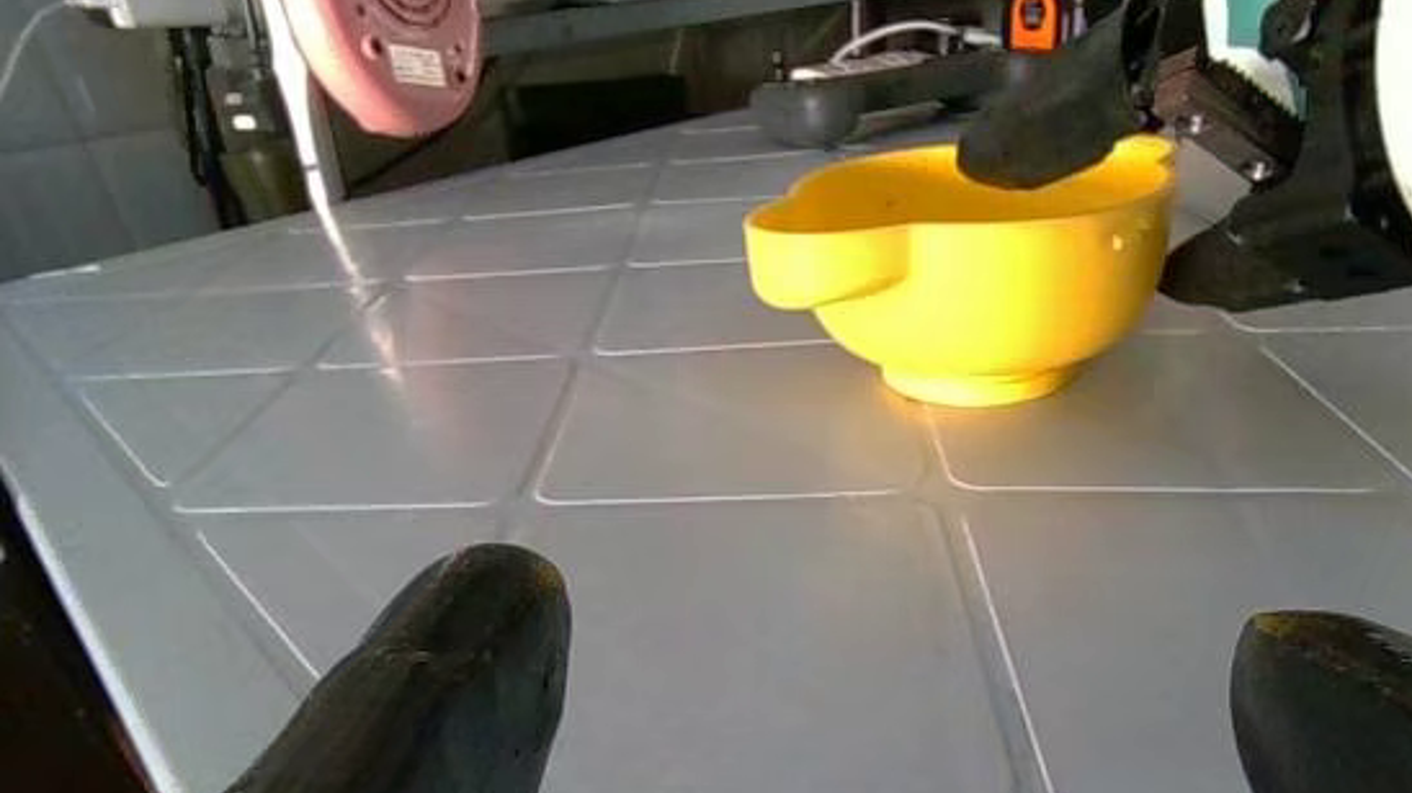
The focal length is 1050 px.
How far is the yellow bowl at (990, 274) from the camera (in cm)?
27.5
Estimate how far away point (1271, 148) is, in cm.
22.5
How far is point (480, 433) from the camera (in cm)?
30.9
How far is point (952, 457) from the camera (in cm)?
26.8
